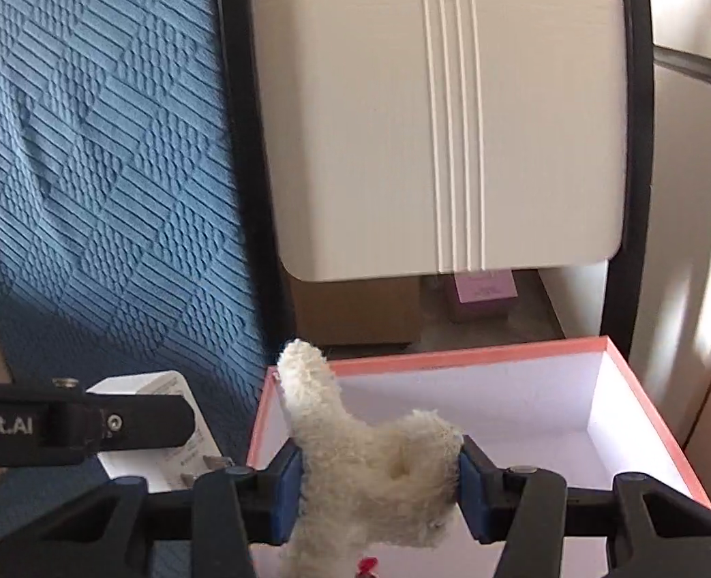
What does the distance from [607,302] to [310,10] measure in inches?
14.26

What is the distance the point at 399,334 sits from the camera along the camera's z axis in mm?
1182

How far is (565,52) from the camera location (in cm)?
34.0

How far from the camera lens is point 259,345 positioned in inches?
17.60

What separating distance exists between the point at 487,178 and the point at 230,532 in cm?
36.1

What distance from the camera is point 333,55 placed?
351 mm

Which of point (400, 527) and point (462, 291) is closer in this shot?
point (400, 527)

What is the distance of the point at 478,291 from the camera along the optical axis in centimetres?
124.9

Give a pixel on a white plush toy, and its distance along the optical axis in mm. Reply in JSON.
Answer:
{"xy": [368, 459], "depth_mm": 127}

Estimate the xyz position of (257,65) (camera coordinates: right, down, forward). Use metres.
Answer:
(-0.075, -0.171, 0.353)

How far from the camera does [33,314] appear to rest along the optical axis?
18.69 inches

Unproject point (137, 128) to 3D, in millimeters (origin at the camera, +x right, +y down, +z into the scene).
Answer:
(-185, -138, 384)

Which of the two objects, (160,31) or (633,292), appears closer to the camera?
(160,31)

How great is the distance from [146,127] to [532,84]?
312mm

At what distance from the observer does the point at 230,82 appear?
0.352 meters

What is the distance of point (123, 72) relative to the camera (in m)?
0.364

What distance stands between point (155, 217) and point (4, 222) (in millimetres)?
194

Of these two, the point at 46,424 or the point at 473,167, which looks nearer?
the point at 46,424
